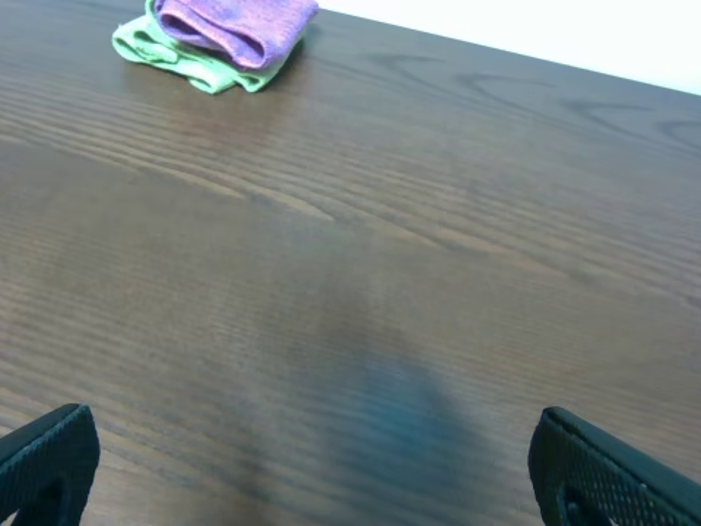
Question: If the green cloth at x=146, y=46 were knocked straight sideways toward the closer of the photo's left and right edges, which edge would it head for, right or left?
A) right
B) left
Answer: B

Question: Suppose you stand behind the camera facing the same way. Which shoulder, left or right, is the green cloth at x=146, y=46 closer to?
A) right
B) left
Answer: B

